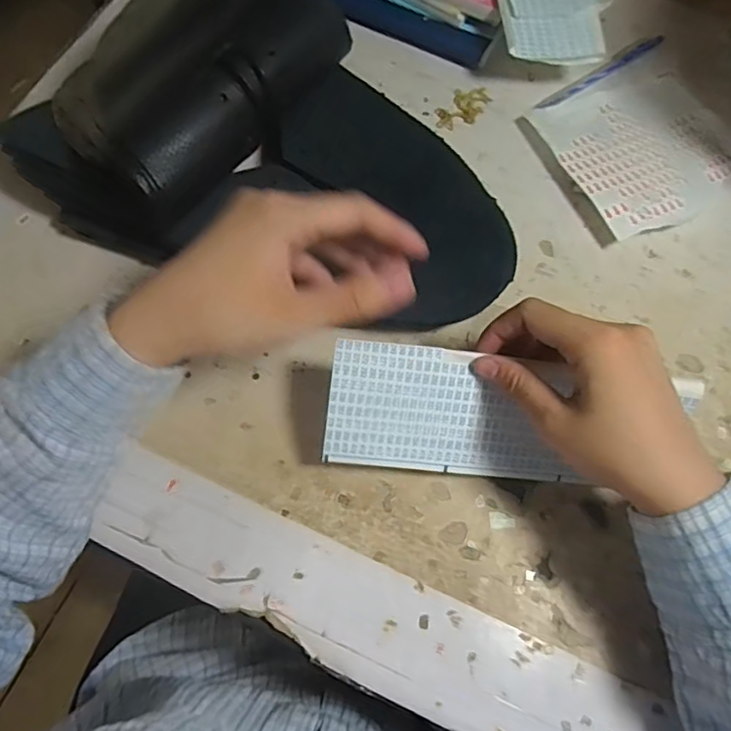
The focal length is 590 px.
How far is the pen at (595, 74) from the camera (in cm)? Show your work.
Edge pixels: (536, 108), (663, 36)
Actual span parallel to the image plane: about 11.5 cm
Span in pixels = sqrt((663 - 536)^2 + (108 - 36)^2) = 146 px
Distance from the camera = focal length * actual span / span in pixels = 590 * 11.5 / 146 = 46.5 cm
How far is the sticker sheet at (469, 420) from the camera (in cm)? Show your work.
Edge pixels: (321, 456), (585, 481)
Actual span parallel to the image plane: about 14.9 cm
Span in pixels = sqrt((585 - 321)^2 + (481 - 456)^2) = 265 px
Distance from the camera = focal length * actual span / span in pixels = 590 * 14.9 / 265 = 33.2 cm
